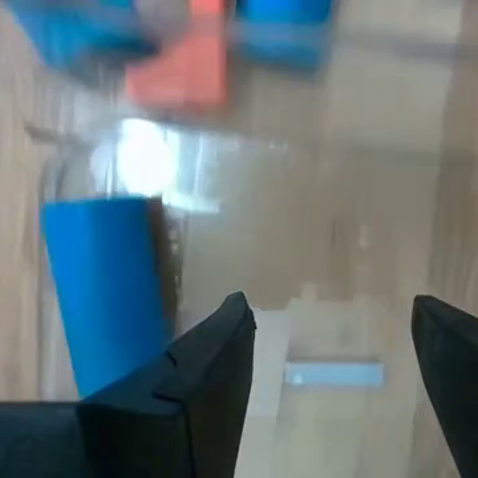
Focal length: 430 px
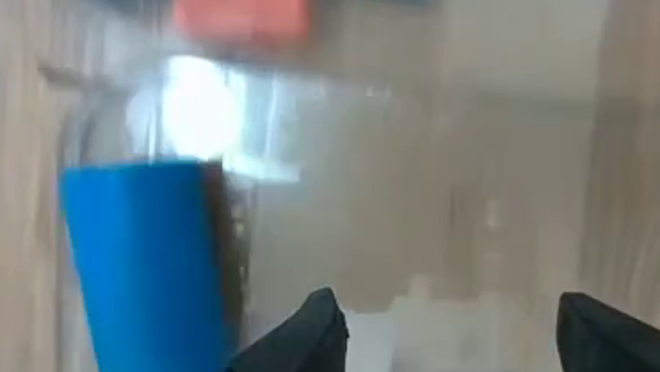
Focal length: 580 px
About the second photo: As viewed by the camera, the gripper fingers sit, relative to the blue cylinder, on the right.
